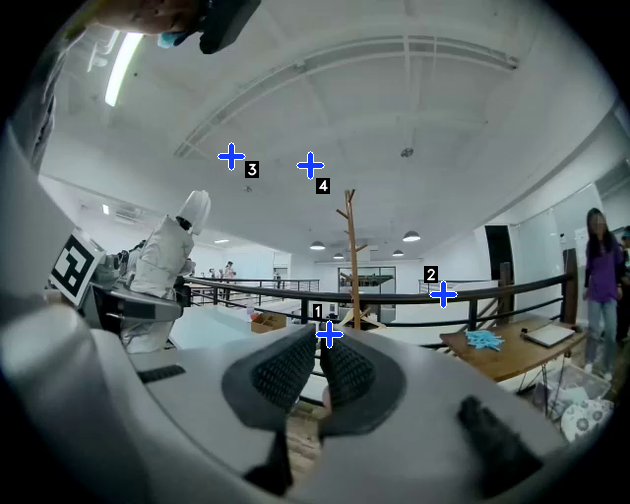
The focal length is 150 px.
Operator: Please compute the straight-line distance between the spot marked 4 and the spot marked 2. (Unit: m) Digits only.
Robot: 3.23
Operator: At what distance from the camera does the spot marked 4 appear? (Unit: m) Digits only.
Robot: 2.99
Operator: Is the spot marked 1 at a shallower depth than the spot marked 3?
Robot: yes
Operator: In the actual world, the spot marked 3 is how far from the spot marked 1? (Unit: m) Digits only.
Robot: 3.71
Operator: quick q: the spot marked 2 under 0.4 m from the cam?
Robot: no
